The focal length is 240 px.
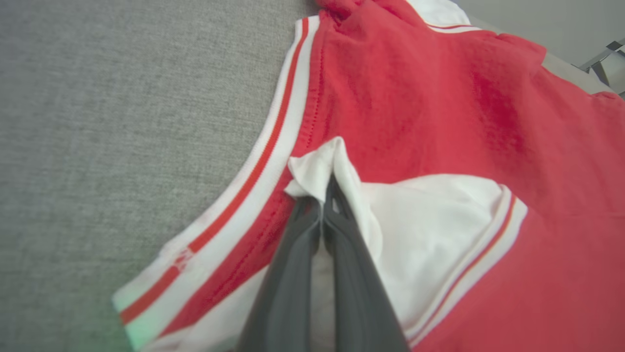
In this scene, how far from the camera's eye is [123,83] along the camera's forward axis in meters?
0.094

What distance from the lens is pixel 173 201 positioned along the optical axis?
0.272ft

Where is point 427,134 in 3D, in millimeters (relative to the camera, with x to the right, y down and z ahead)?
(57, -16, 115)

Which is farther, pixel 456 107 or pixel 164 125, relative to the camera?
pixel 456 107

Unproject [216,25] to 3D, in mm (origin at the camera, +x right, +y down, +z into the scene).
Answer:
(-50, -74, 122)

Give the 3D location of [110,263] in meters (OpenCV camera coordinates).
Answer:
(-0.062, 0.030, 0.071)

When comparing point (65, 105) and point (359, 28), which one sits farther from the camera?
point (359, 28)

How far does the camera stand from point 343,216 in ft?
0.276

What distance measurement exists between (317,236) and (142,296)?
0.056 meters

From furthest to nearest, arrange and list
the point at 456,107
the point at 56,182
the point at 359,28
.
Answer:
the point at 456,107 > the point at 359,28 > the point at 56,182

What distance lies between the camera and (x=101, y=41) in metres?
0.099

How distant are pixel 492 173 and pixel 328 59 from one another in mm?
116

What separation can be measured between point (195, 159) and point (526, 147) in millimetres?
189

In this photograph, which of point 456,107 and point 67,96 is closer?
point 67,96

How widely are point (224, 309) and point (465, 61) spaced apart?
0.661ft

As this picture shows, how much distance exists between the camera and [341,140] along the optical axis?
0.327ft

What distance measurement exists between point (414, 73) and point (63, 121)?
0.150m

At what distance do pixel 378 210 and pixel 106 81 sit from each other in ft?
0.398

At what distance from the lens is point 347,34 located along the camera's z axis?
0.129 metres

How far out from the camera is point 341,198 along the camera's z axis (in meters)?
0.089

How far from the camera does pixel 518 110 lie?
15.0cm

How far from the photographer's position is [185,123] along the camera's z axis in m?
0.095

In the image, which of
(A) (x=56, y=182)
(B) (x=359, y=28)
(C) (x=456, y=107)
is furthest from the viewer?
(C) (x=456, y=107)
